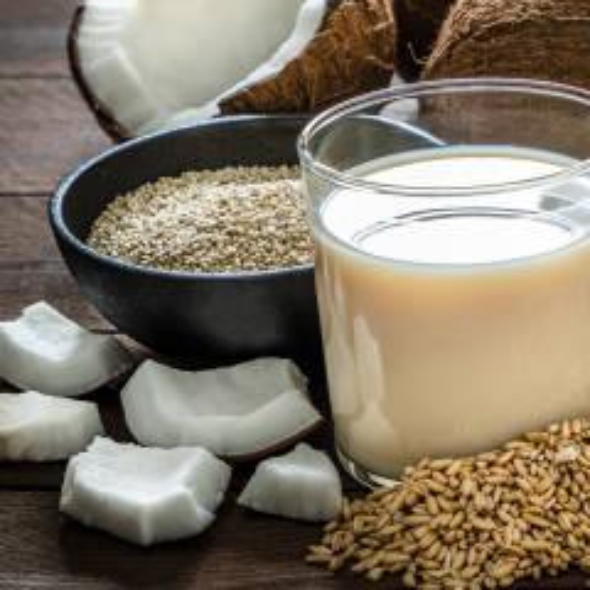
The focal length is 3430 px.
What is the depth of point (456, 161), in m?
1.086
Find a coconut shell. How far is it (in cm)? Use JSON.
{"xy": [325, 55], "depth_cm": 123.0}
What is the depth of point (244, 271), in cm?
108.8
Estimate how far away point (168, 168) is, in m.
1.168
